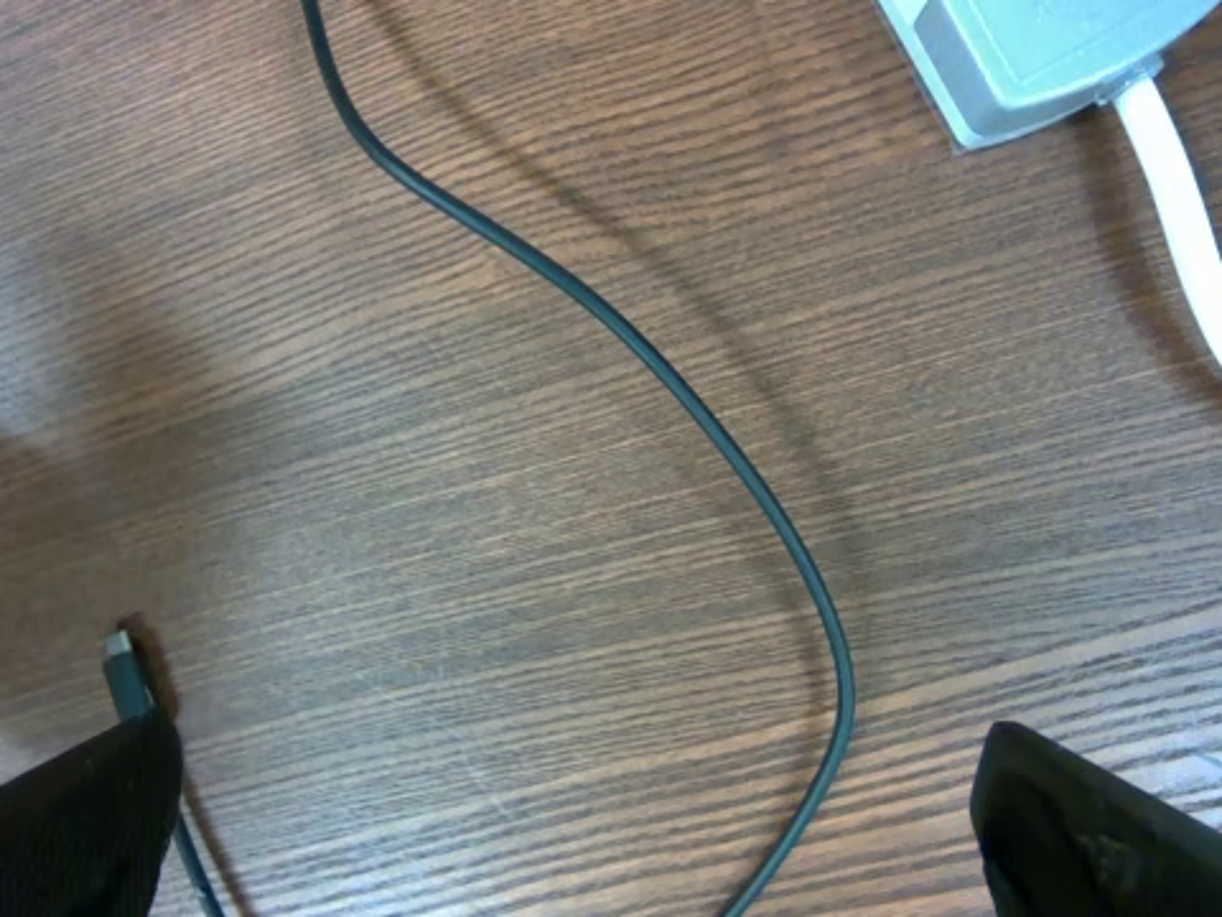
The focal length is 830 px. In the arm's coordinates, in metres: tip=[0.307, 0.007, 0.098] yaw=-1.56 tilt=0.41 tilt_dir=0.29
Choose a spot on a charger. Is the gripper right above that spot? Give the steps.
Charger: at (1024, 62)
Spot straight below the gripper: (632, 583)
Gap right in the image ≈ 0.079 m
Gap up in the image ≈ 0.112 m
Image right, in the arm's axes = (cos(yaw), sin(yaw)) = (cos(-1.56), sin(-1.56)) = (0.011, -1.000)
Image up, in the arm's axes = (-sin(yaw), cos(yaw)) = (1.000, 0.011)
Move = gap right × image right + gap up × image up = 0.079 × (0.011, -1.000) + 0.112 × (1.000, 0.011) = (0.113, -0.078) m
Target = tip + move = (0.307, 0.007) + (0.113, -0.078) = (0.420, -0.071) m
Length of the move = √(0.113² + (-0.078)²) = 0.137 m
Lined up (within 0.02 m)? 0.137 ≥ 0.02, so no
